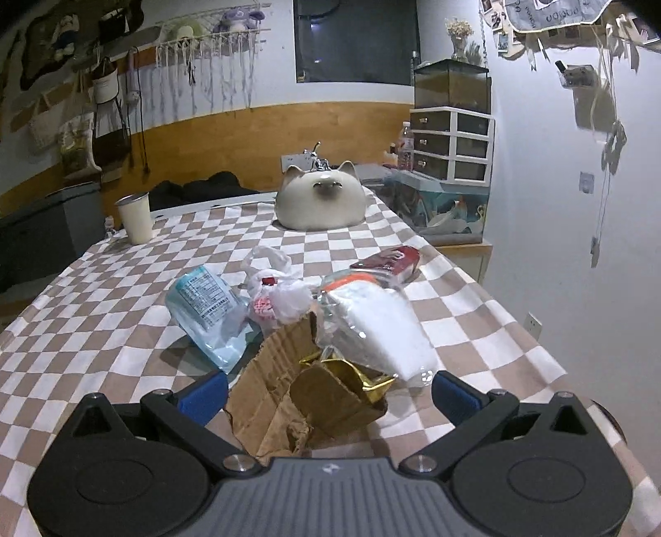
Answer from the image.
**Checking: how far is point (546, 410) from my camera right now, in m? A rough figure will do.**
0.07 meters.

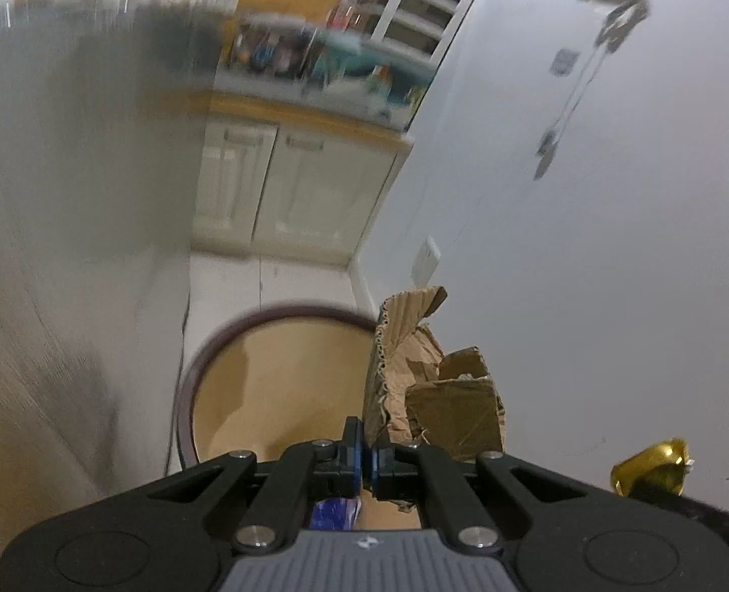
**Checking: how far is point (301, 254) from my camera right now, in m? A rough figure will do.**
1.23 meters.

